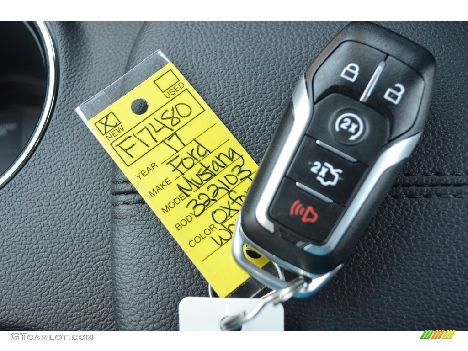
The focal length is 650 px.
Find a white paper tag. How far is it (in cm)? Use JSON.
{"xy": [223, 308], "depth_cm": 20.2}
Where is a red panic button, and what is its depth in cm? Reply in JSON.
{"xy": [303, 213], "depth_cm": 18.3}
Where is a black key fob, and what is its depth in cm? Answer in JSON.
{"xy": [336, 153], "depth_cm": 18.5}
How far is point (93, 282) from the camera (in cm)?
21.7
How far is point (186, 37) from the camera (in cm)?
22.8
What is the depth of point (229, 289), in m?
0.204
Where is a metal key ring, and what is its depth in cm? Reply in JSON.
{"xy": [278, 271], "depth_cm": 20.3}
